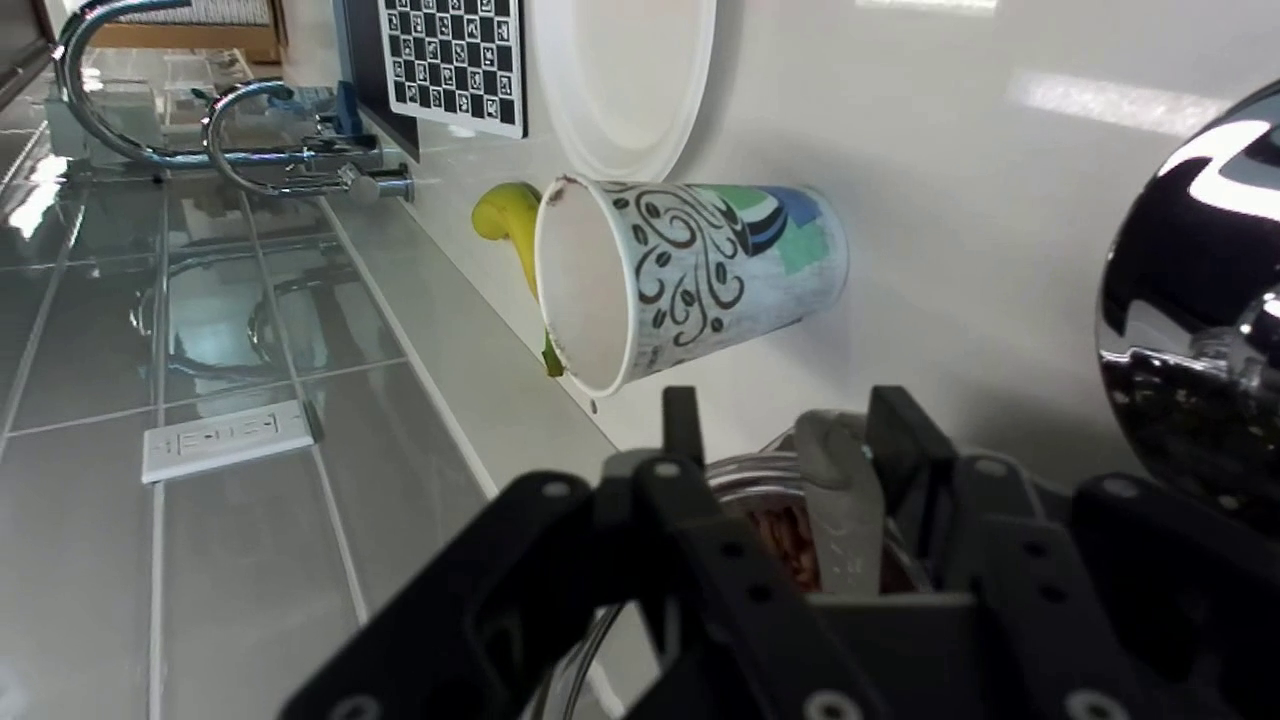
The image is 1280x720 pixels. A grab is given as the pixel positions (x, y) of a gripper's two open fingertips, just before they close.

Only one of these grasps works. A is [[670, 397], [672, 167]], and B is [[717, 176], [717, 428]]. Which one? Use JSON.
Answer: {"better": "A", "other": "slips"}

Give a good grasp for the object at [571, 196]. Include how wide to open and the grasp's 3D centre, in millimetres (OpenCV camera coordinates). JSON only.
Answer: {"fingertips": [[663, 165], [663, 392]], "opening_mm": 90, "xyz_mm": [7, -30, 282]}

